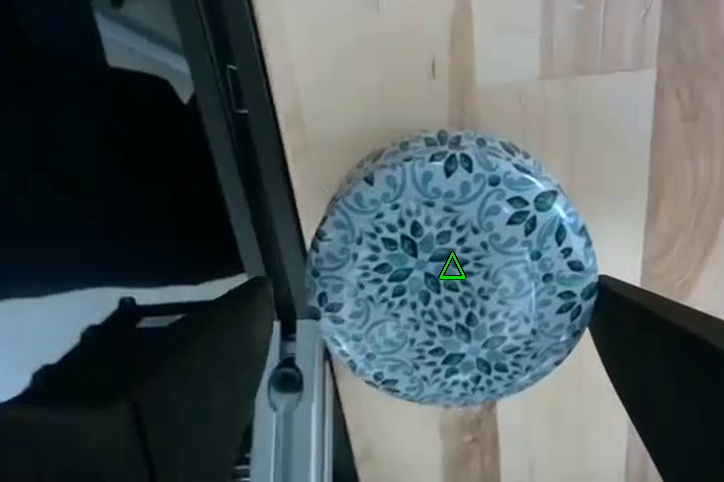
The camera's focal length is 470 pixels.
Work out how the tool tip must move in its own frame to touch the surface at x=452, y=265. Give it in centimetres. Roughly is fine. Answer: right by 0 cm, then up by 1 cm, then back by 0 cm
